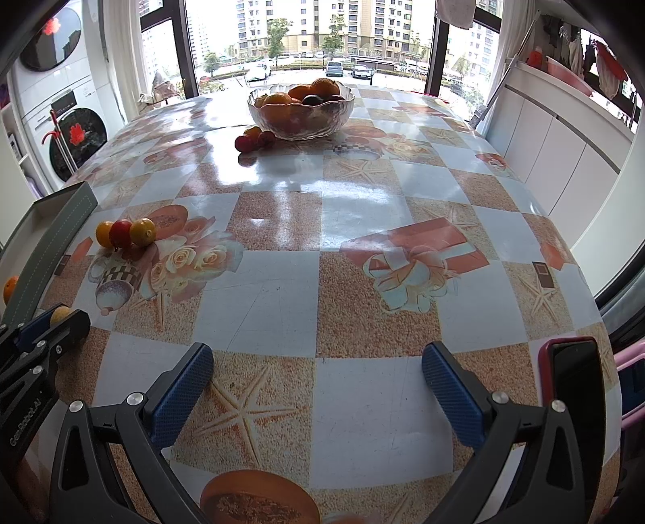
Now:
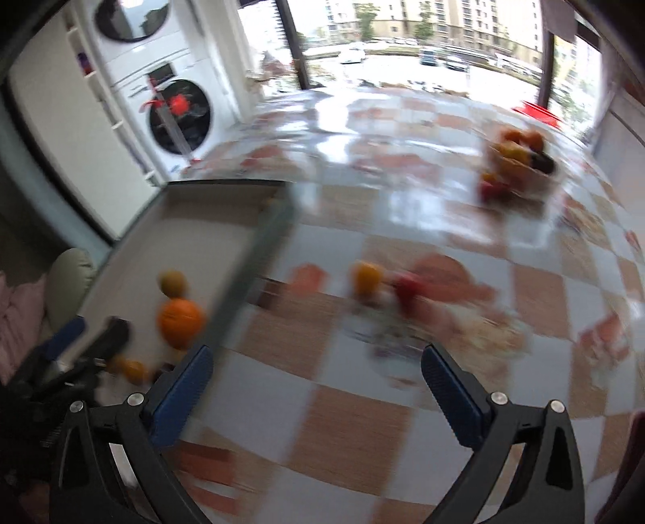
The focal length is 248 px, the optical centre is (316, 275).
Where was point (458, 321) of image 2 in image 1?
[160, 253]
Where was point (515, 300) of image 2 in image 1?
[232, 224]
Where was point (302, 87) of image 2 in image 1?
hidden
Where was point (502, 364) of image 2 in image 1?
[192, 285]
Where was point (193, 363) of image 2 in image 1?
on the gripper
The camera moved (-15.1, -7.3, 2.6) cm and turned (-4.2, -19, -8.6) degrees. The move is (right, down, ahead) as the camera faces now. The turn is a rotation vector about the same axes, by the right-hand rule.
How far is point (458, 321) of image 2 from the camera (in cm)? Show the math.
Match in image 1: (160, 253)
Lens distortion: too large to triangulate
Estimated depth ~ 15.2 cm
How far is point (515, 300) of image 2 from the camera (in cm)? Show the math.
Match in image 1: (232, 224)
Lens distortion: too large to triangulate
Estimated depth ~ 14.7 cm
